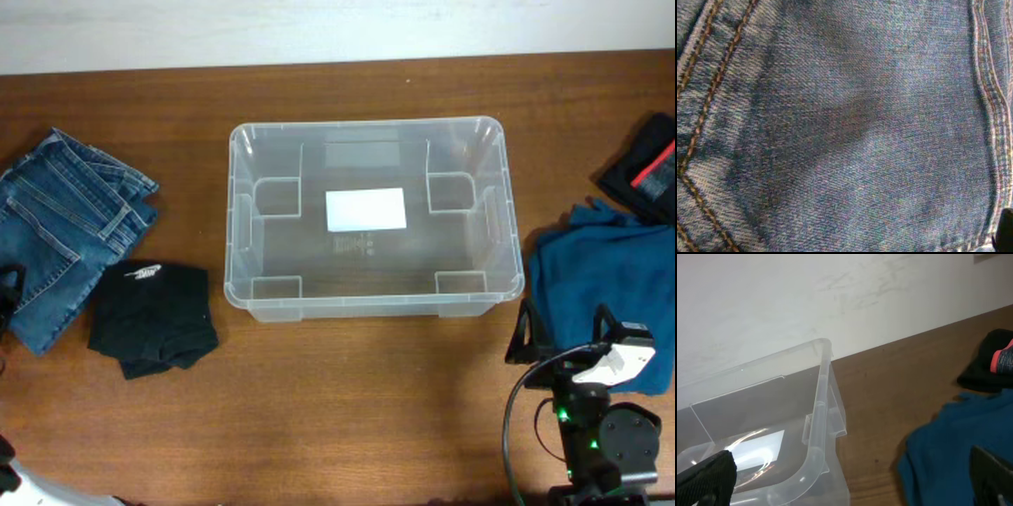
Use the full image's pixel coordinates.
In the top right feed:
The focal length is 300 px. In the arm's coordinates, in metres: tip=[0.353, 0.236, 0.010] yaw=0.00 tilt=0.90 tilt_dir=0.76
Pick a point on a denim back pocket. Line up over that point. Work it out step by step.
Denim back pocket: at (838, 111)
Spot straight below the gripper: (843, 223)
Offset right in the image ≈ -0.005 m
Offset up in the image ≈ 0.037 m
Image right, in the arm's axes = (cos(yaw), sin(yaw)) = (cos(0.00), sin(0.00)) = (1.000, 0.000)
Image up, in the arm's axes = (-sin(yaw), cos(yaw)) = (0.000, 1.000)
Move = offset right × image right + offset up × image up = -0.005 × (1.000, 0.000) + 0.037 × (0.000, 1.000) = (-0.005, 0.037) m
New position = tip + move = (0.353, 0.236) + (-0.005, 0.037) = (0.348, 0.273) m
Length of the move = √((-0.005)² + 0.037²) = 0.037 m
Lined up already (within 0.02 m)? 0.037 ≥ 0.02, so no
